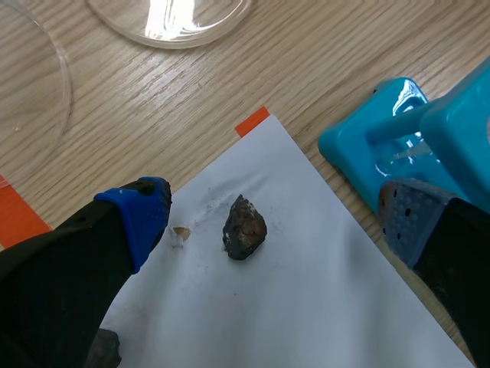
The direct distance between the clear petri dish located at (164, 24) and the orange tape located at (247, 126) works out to 6.4 centimetres.
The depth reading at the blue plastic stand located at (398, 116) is 12.6 centimetres.
